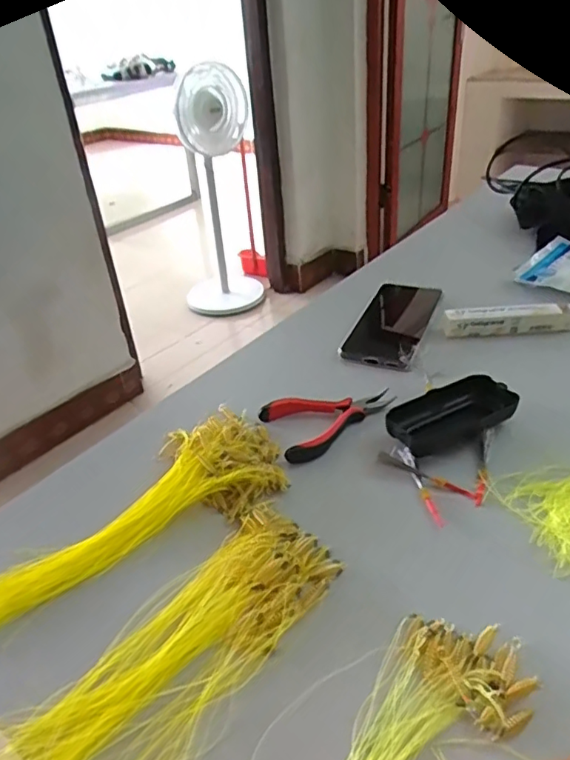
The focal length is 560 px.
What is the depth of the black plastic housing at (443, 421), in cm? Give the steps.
Edge pixels: (392, 438), (507, 387)
Actual span parallel to the image plane ≈ 10.6 cm
Span in pixels = sqrt((507 - 392)^2 + (438 - 387)^2) = 126 px
Distance = focal length * actual span / span in pixels = 560 * 10.6 / 126 = 47.1 cm
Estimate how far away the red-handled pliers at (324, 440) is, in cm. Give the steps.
Edge pixels: (284, 457), (388, 390)
Actual span parallel to the image plane ≈ 10.9 cm
Span in pixels = sqrt((388 - 284)^2 + (457 - 390)^2) = 124 px
Distance = focal length * actual span / span in pixels = 560 * 10.9 / 124 = 49.2 cm
